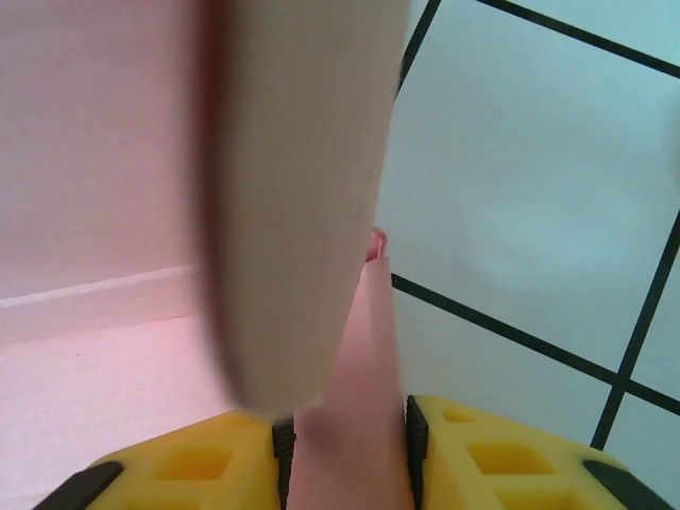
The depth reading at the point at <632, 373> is 5 inches.
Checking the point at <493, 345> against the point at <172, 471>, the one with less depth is the point at <172, 471>.
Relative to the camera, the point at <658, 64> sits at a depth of 5 inches.
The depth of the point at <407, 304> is 5 inches.
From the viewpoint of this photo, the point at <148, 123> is 5 inches away.
